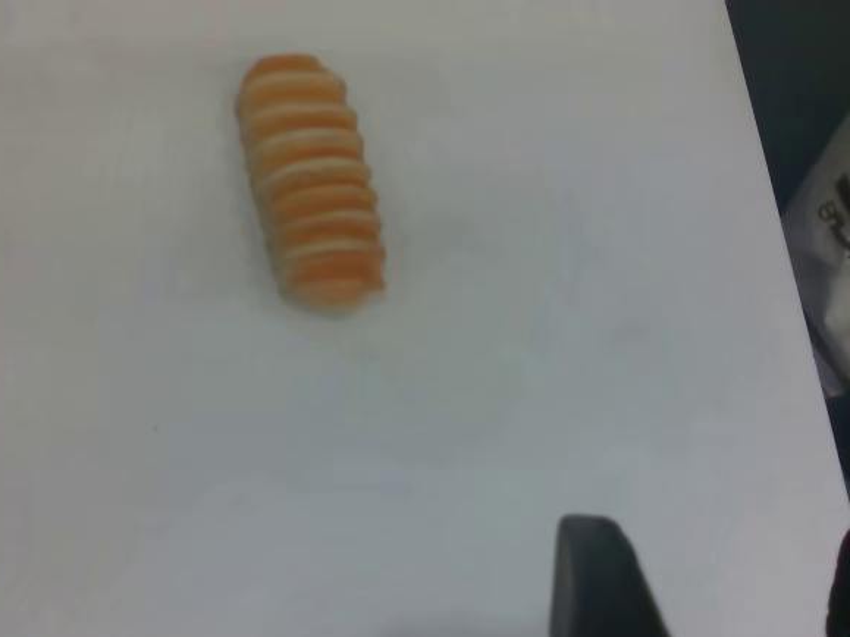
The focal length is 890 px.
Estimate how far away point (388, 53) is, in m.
0.535
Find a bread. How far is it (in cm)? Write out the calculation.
Pixel: (310, 179)
Edge pixels: (253, 197), (369, 167)
Size in the image = √((369 − 253)² + (197 − 167)²) = 120 px
Physical size ≈ 6.4 cm
Depth = focal length × physical size / size in the image = 890 × 6.4 / 120 = 47.5 cm
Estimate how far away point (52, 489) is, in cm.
44.4
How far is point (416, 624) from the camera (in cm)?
43.9
